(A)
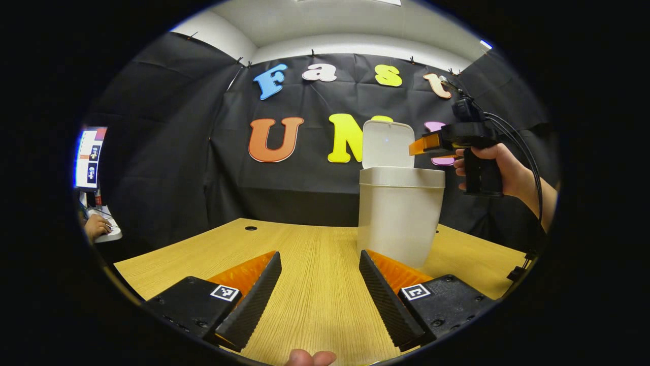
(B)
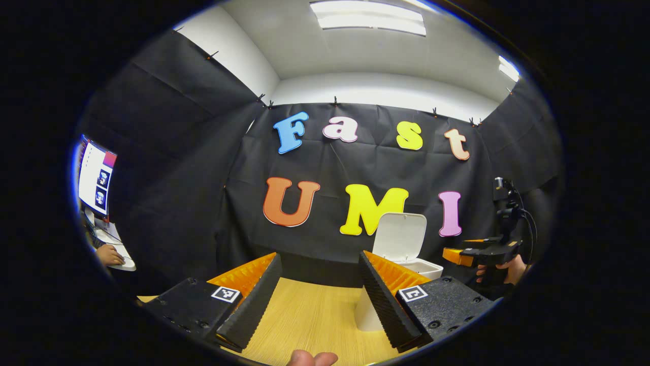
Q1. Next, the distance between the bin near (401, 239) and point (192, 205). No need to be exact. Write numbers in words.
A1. ninety-four centimetres

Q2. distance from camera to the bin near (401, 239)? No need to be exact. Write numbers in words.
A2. forty-six centimetres

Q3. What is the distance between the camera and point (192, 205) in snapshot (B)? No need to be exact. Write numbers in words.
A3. sixty-two centimetres

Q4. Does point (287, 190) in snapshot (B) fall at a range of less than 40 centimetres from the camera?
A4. no

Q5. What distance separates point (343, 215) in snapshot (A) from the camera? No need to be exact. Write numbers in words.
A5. seventy-three centimetres

